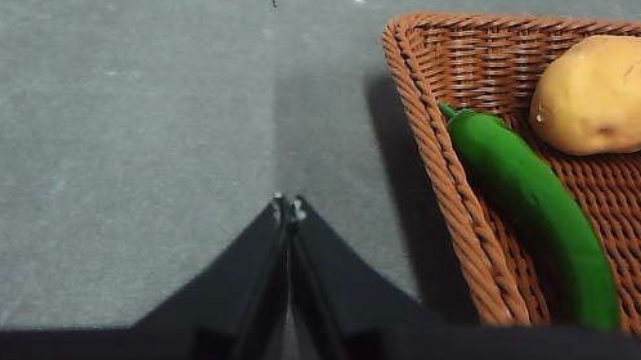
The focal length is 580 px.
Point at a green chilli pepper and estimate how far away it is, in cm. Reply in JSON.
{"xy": [537, 205], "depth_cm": 25.5}
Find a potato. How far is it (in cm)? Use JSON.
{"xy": [610, 95], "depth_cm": 29.4}
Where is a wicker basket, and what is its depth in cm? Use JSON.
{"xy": [434, 111], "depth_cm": 27.1}
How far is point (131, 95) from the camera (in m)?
0.373
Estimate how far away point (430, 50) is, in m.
0.353
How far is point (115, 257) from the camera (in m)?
0.265
